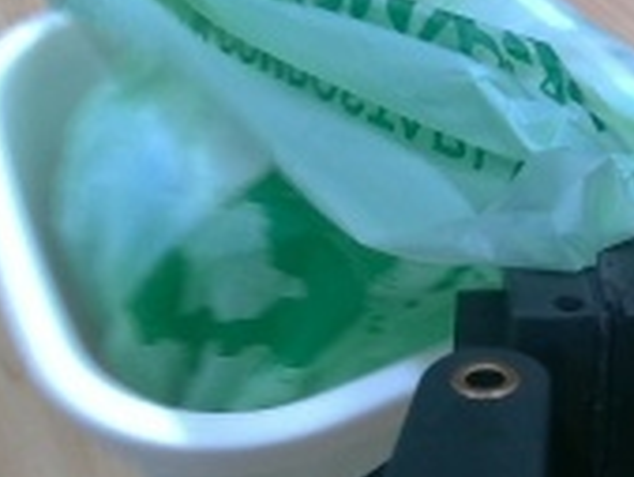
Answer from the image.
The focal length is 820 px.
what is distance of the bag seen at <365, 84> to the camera Estimated at 13.0 centimetres.
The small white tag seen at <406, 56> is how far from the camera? I don't see any small white tag in this image.
